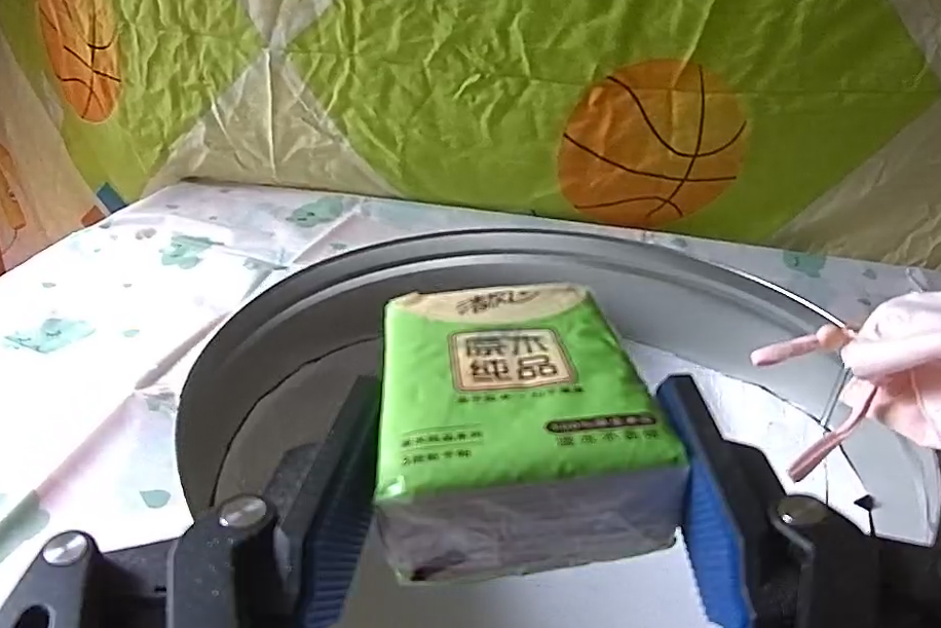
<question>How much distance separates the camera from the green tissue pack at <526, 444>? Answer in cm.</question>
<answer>9.2 centimeters</answer>
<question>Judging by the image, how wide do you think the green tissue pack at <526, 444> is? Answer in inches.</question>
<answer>1.8 inches</answer>
